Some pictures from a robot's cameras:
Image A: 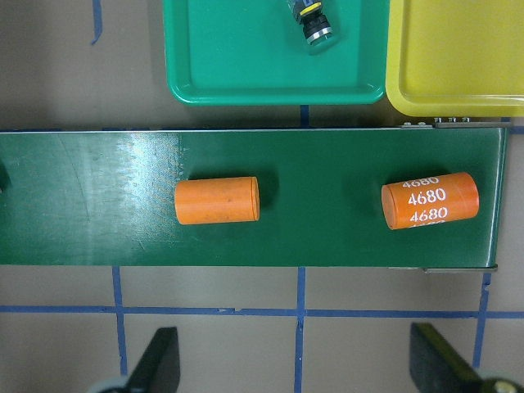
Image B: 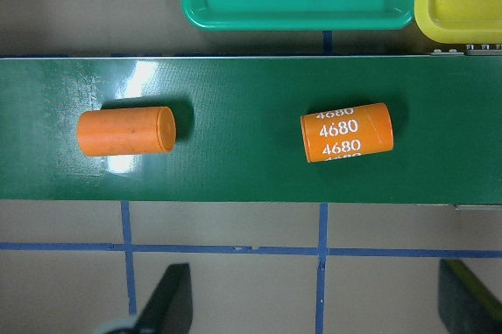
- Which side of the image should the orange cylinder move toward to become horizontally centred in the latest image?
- Left
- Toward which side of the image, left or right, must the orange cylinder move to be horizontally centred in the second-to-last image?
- Left
